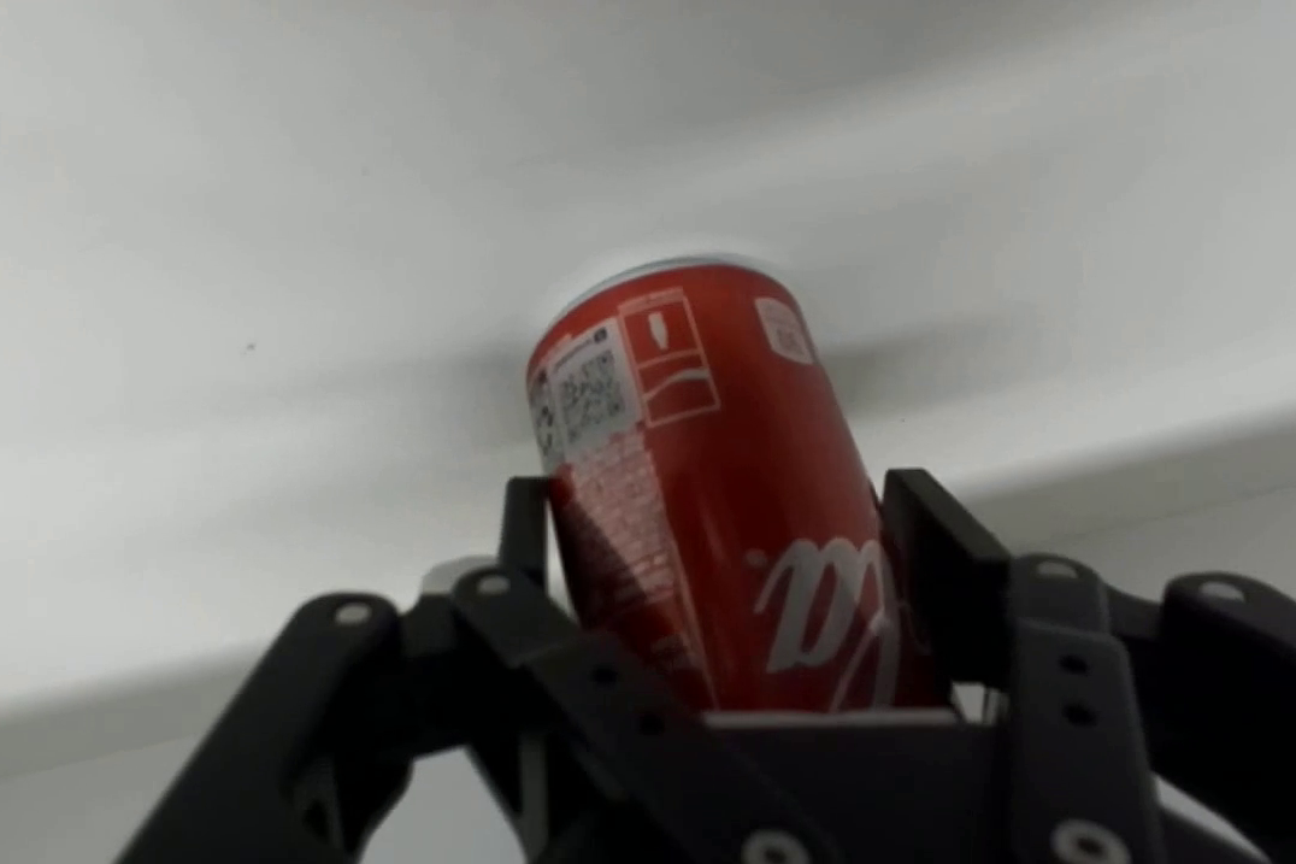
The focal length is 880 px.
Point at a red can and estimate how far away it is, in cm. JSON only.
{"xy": [704, 446], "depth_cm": 14.4}
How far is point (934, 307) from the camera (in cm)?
18.9
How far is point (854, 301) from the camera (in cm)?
18.2
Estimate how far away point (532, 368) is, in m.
0.18
